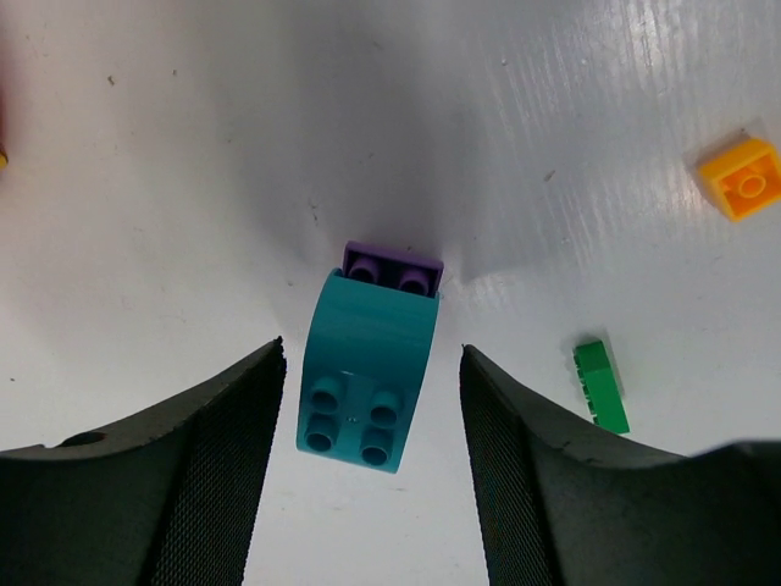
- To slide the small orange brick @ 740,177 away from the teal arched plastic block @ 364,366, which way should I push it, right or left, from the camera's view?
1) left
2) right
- 2) right
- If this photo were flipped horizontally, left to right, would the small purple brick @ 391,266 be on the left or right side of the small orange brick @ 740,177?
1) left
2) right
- 2) right
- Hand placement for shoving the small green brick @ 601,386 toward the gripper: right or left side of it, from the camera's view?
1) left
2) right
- 2) right
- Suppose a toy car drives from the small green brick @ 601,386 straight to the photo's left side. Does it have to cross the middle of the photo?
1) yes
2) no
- 1) yes
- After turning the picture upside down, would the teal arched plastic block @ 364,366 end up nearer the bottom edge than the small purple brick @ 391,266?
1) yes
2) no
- 2) no
